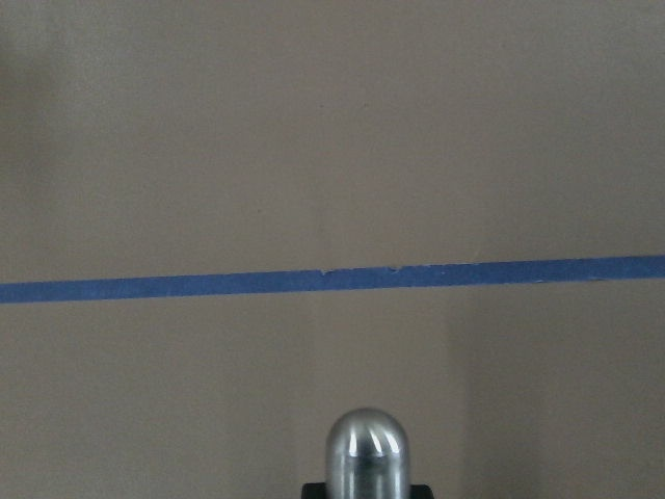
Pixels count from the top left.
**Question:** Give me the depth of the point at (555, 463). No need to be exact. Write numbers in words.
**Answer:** Two hundred six millimetres.

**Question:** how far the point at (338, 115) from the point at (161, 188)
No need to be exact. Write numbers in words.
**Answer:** Ninety-two millimetres.

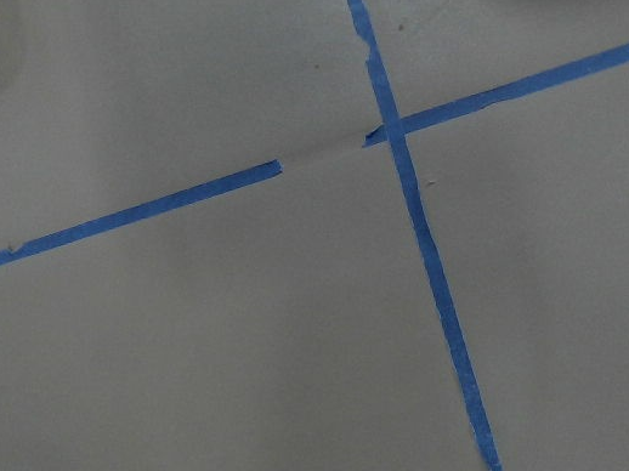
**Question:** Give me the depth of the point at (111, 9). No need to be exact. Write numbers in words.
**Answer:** Three hundred seventy-three millimetres.

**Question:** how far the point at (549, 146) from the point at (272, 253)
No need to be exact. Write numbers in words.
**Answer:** One hundred seventy-two millimetres.

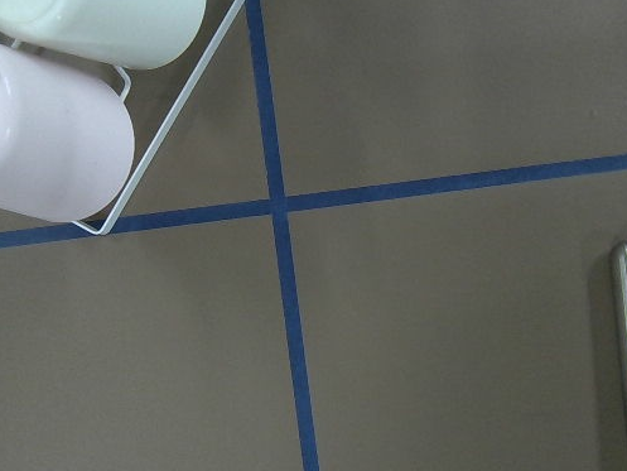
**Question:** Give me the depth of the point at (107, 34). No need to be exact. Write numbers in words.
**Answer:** Two hundred forty-two millimetres.

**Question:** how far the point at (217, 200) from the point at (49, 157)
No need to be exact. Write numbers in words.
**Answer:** One hundred forty-seven millimetres.

